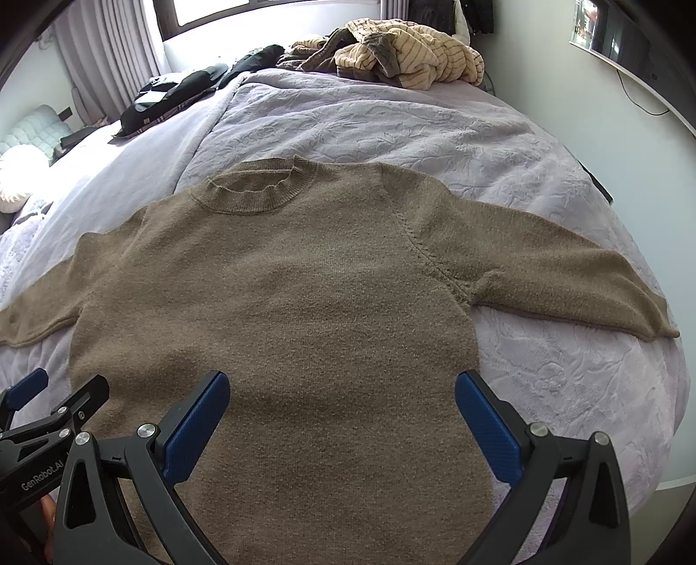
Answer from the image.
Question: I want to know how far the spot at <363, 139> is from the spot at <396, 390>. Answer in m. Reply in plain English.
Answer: approx 0.316 meters

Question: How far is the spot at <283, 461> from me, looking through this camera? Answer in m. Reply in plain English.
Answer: Looks like 0.146 meters.

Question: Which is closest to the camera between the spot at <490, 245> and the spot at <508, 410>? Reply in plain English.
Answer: The spot at <508, 410>, it seems.

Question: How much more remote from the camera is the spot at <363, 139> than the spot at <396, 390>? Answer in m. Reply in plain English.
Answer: 0.155 meters farther.

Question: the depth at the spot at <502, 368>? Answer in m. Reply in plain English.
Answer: About 0.170 meters.

